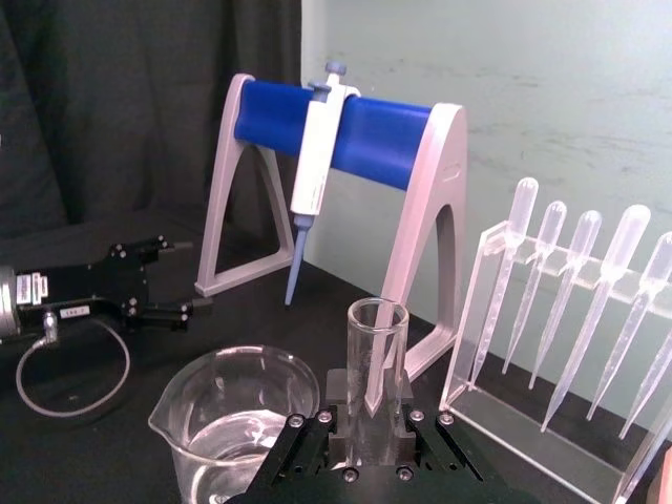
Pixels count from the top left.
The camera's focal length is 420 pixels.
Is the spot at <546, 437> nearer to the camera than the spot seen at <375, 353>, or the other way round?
The spot seen at <375, 353>.
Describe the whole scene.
A black gripper holds a clear glass cylinder over a dark work surface, next to a glass beaker with a spout. Behind it, a pipette hangs on a blue and pale-coloured stand, and a clear rack on the right holds several plastic droppers. Another black robotic gripper is on the left, in front of a dark curtain.
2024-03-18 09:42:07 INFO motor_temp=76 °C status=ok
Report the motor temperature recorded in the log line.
76 °C
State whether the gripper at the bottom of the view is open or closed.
The gripper is closed around a clear glass vessel.
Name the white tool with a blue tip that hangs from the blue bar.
It is a laboratory pipette.
